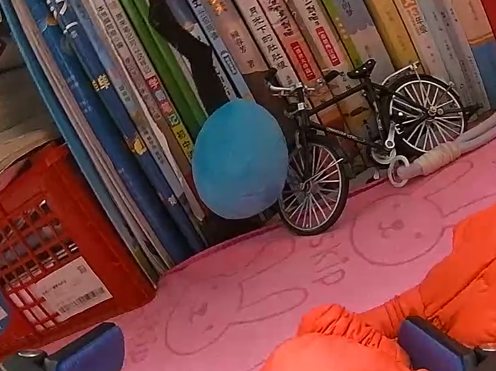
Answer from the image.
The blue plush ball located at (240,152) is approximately 6.1cm in width.
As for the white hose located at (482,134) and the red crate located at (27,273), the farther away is the red crate.
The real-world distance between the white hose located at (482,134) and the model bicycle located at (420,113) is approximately 4.7cm.
